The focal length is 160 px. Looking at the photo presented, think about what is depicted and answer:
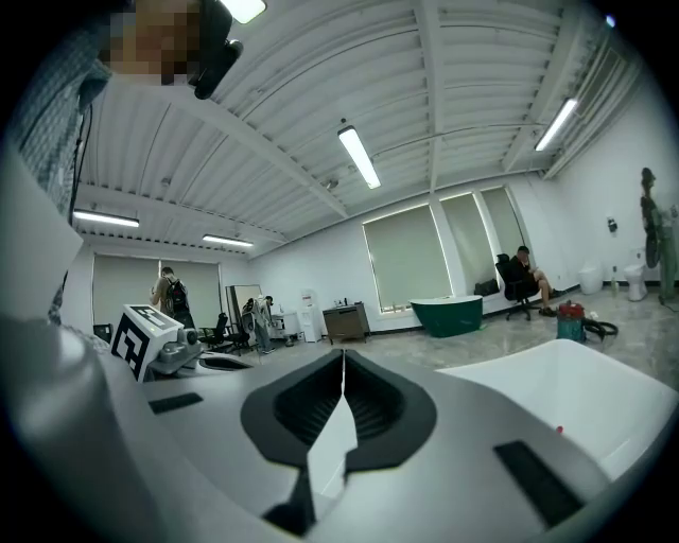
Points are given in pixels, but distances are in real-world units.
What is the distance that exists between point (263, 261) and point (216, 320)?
7.145 ft

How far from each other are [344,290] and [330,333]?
1.02 meters

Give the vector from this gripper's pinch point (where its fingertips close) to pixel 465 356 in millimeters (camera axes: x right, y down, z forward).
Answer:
(1475, 990, 1362)

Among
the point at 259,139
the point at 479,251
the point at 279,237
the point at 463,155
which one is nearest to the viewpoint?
the point at 259,139

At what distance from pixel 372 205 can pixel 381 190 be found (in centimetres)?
36.1

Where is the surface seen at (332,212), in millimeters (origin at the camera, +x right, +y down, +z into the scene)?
(-219, -1302, 3489)

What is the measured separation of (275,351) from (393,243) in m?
3.49

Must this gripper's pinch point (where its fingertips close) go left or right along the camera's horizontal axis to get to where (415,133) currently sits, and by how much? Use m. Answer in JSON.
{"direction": "right", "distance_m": 1.015}

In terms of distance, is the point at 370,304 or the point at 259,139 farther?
the point at 370,304

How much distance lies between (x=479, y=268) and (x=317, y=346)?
3.67 meters

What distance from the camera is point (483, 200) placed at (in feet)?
8.08

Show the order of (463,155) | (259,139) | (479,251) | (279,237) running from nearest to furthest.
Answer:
(259,139)
(463,155)
(479,251)
(279,237)

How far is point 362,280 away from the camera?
3.46 m

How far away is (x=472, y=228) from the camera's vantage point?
8.636ft

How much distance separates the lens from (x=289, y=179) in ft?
7.32

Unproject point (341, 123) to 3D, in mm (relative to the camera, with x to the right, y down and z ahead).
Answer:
(-13, -1726, 1477)

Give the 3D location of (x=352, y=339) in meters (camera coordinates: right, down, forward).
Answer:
(0.226, 1.511, 3.232)

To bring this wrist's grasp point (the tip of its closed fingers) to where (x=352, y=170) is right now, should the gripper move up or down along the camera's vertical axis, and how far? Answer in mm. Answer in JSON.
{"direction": "up", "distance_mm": 1495}

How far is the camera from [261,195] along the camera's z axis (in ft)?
7.93

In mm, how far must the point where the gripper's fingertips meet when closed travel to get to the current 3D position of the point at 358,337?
3491

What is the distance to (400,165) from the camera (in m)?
2.30

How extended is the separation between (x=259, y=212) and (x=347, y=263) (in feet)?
7.15

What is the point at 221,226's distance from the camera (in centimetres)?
259.2

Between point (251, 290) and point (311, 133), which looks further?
point (251, 290)

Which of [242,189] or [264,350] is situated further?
[264,350]

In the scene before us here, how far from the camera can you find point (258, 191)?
2309 millimetres

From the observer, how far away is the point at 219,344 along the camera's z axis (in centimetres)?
303.4
